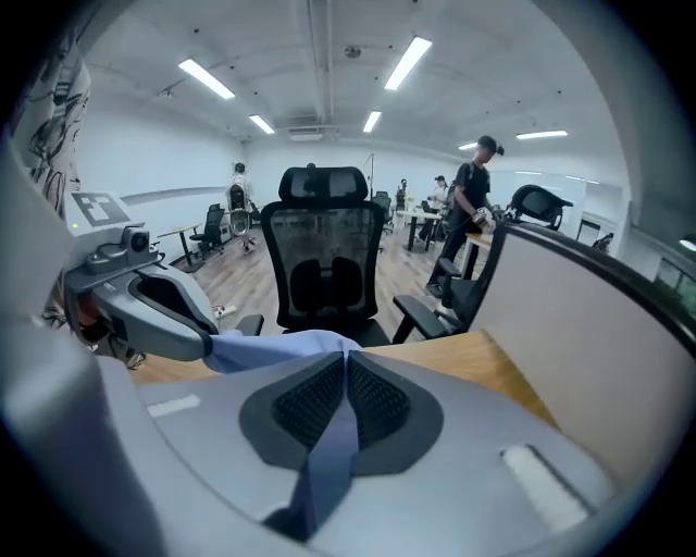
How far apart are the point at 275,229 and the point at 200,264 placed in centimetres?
311.5

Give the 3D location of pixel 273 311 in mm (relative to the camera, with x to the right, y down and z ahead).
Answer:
(-758, 402, 1570)

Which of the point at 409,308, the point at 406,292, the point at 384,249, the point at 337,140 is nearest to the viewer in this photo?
the point at 409,308

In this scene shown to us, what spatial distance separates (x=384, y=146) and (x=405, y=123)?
3.054 feet

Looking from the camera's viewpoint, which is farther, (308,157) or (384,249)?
(308,157)

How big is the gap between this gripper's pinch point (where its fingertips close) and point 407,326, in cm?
55.5

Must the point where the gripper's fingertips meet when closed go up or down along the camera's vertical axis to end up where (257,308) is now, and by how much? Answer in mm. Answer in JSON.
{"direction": "down", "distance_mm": 332}

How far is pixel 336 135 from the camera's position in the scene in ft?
13.505

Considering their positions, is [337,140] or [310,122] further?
[337,140]

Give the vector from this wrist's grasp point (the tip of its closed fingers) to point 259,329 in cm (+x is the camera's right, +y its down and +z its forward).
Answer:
(-28.5, 13.5, 38.3)

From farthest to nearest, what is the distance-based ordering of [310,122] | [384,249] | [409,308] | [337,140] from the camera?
[337,140] > [310,122] > [384,249] > [409,308]

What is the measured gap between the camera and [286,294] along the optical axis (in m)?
0.707

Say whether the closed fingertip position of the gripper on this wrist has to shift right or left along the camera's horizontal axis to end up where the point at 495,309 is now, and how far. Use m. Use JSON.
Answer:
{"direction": "right", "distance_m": 0.347}

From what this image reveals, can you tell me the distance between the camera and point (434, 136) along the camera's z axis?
3926 mm

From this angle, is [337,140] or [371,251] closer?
[371,251]

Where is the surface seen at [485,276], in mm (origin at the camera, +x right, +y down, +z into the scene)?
(676, 23, 671)

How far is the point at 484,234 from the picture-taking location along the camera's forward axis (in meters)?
1.429

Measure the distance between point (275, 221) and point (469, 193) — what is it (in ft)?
5.621

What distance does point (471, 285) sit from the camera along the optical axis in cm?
106.2

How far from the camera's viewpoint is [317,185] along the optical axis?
0.634 meters

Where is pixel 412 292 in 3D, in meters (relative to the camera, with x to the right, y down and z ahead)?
(0.768, 0.235, 1.868)

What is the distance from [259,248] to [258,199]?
8.583 ft

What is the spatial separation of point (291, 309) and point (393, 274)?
1.771 m

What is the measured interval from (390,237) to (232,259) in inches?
138.28

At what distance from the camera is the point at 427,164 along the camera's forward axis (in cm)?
439.9

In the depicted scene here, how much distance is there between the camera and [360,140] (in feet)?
13.911

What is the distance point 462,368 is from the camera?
247mm
